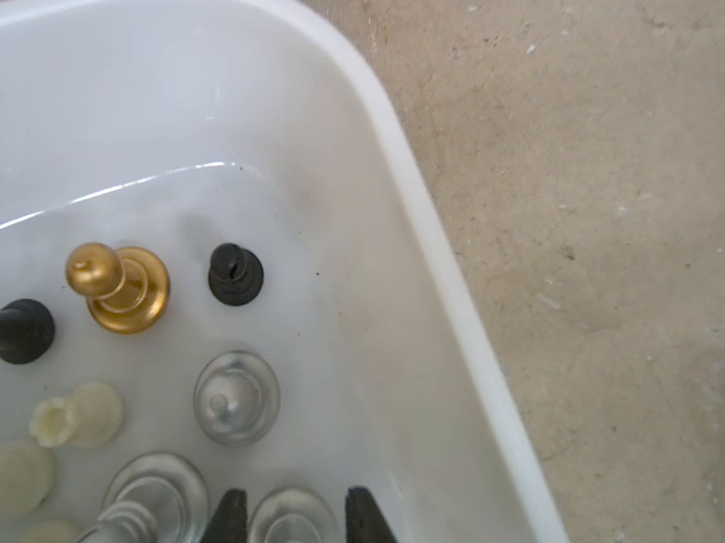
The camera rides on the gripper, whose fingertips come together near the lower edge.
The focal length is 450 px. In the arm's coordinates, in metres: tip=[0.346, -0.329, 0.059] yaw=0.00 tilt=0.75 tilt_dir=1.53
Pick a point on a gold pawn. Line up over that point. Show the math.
Gold pawn: at (137, 299)
Spot straight below the gripper: (297, 482)
Gap right in the image ≈ -0.047 m
Gap up in the image ≈ 0.049 m
Image right, in the arm's axes = (cos(yaw), sin(yaw)) = (cos(0.00), sin(0.00)) = (1.000, 0.000)
Image up, in the arm's axes = (-sin(yaw), cos(yaw)) = (0.000, 1.000)
Move = gap right · image right + gap up · image up = -0.047 · (1.000, 0.000) + 0.049 · (0.000, 1.000) = (-0.047, 0.049) m
New position = tip + move = (0.346, -0.329) + (-0.047, 0.049) = (0.299, -0.280) m
Length of the move = √((-0.047)² + 0.049²) = 0.068 m
Lined up before moving (within 0.02 m)? 0.068 ≥ 0.02, so no
